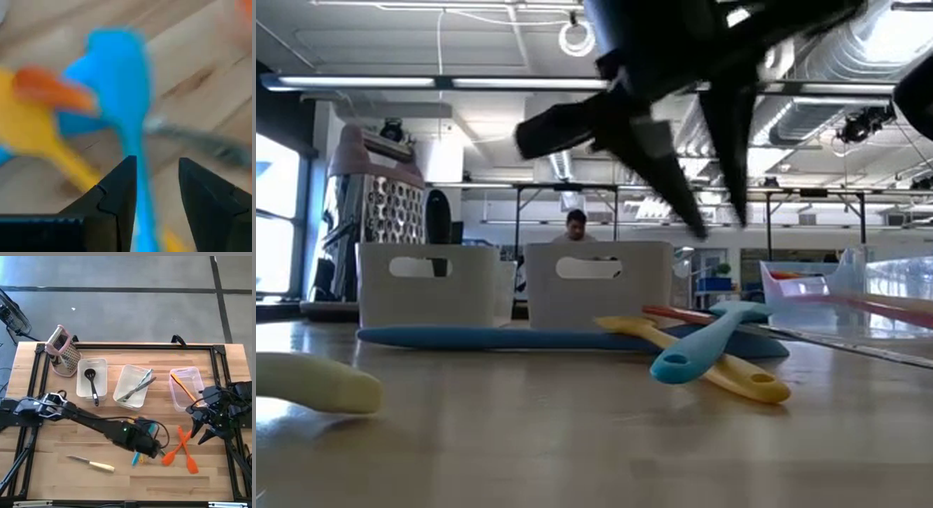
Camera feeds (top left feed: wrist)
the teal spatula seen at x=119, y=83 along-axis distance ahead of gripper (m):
0.06
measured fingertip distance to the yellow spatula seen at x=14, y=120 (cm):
10
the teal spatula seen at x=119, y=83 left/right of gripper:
left
